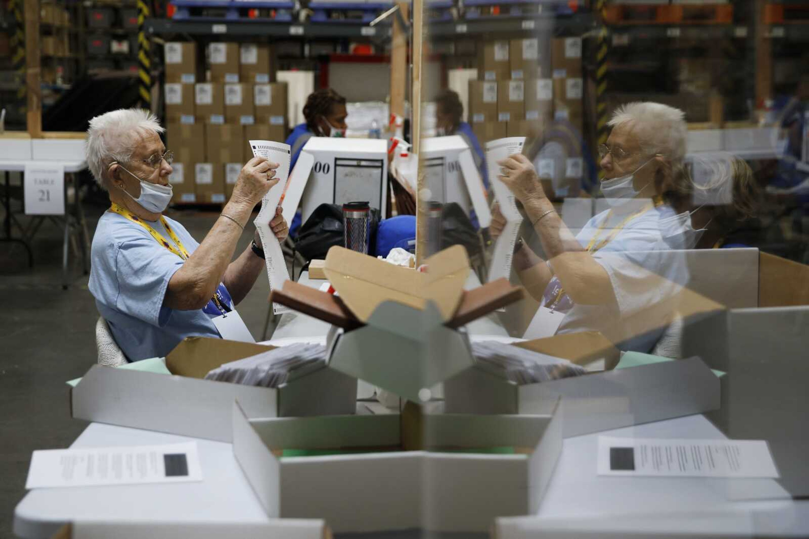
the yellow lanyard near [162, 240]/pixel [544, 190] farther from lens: The yellow lanyard near [162, 240].
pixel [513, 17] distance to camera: 172 cm.
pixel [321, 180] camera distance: 386 cm.
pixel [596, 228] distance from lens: 179 cm.
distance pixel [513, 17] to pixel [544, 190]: 24 cm.
